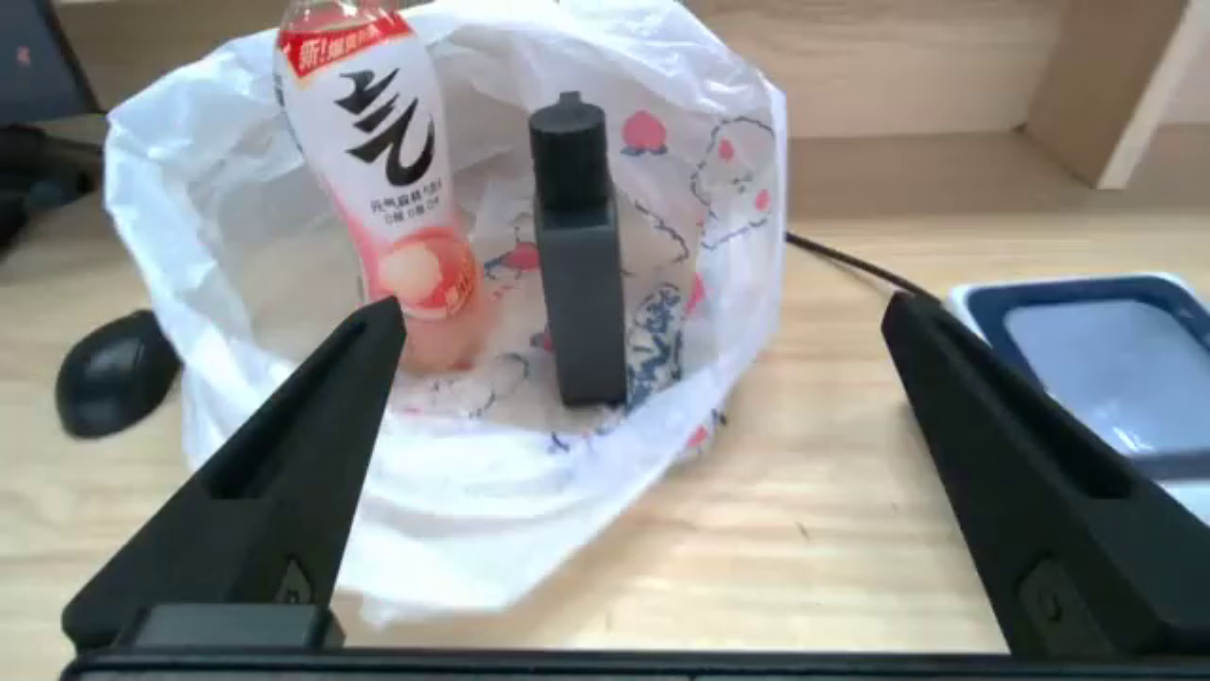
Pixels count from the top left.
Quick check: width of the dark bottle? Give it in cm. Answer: 3.4 centimetres
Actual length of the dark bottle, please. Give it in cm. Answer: 14.9 centimetres
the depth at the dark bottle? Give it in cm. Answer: 26.0 centimetres
